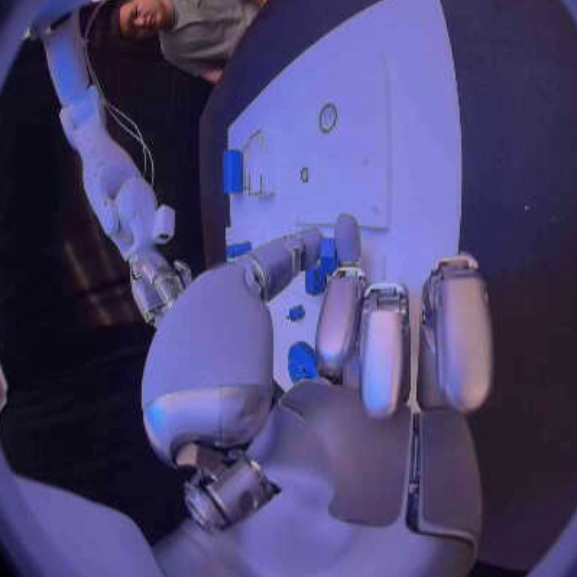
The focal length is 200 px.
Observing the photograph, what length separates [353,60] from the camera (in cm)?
11.6

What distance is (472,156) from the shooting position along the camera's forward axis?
2.95 inches

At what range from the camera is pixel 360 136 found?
0.420ft

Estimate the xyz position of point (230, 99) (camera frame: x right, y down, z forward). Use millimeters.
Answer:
(-135, -328, 341)

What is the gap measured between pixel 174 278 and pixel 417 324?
0.324m

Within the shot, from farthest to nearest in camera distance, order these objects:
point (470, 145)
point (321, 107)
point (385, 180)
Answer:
point (321, 107)
point (385, 180)
point (470, 145)

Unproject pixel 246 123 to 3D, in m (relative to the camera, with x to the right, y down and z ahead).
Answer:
(-0.076, -0.223, 0.284)

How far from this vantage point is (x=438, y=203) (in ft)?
0.326

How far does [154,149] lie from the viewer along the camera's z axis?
62.1 centimetres

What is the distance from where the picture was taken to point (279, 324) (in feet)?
0.932

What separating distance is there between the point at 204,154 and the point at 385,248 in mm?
628

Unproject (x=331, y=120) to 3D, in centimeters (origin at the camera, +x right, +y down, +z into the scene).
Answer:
(3.7, -12.0, 14.6)

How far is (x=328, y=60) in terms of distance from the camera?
0.136 meters

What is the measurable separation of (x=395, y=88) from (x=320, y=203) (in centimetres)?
10.4

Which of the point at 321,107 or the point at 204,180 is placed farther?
the point at 204,180

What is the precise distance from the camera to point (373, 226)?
0.446 ft

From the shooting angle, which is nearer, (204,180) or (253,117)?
(253,117)

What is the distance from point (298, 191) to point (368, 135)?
0.090 meters

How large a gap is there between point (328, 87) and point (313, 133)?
1.59 inches

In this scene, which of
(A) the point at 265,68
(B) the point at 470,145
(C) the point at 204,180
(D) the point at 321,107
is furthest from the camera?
(C) the point at 204,180

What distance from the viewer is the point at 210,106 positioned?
1.535 feet

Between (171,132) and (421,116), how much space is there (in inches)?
34.94

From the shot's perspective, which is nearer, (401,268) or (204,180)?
(401,268)
